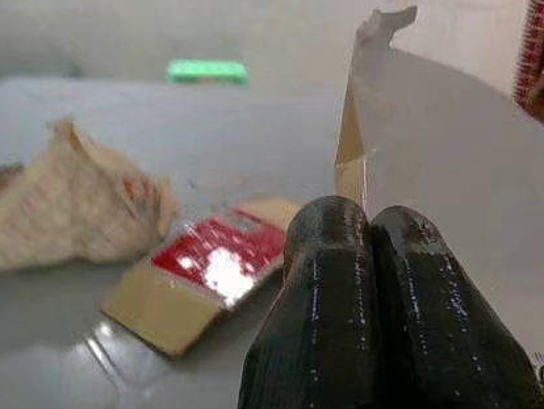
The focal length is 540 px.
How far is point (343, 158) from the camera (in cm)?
13.5
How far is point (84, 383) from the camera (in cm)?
24.9
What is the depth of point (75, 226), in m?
0.323
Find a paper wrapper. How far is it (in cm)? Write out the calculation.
Pixel: (82, 203)
Edges: (19, 176), (116, 259)
Apparent span = sqrt((116 - 19)^2 + (259 - 176)^2) = 128 px
Real span: about 7.5 cm
Depth = focal length * real span / apparent span = 540 * 7.5 / 128 = 31.6 cm
